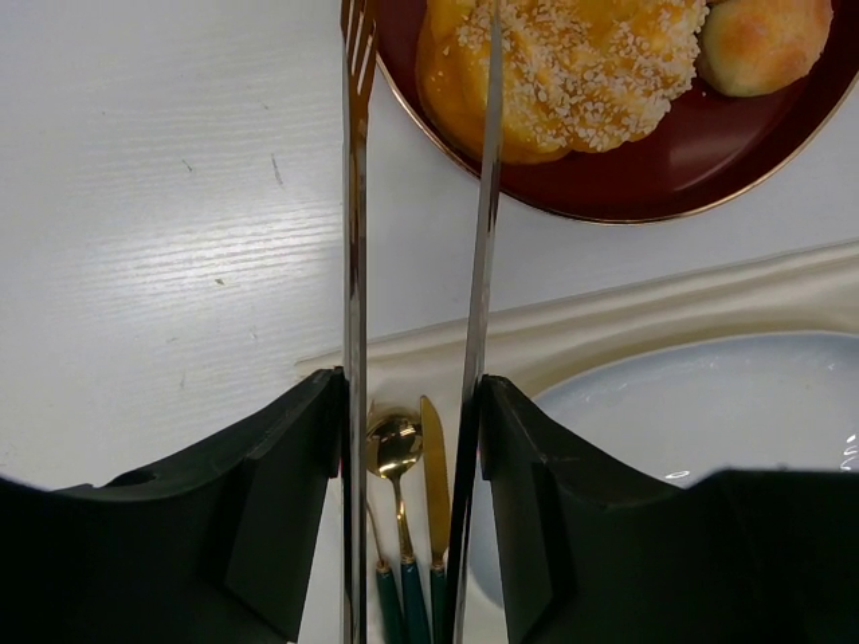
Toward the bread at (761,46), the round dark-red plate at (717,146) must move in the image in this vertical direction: up.
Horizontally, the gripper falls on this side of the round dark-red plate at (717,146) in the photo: left
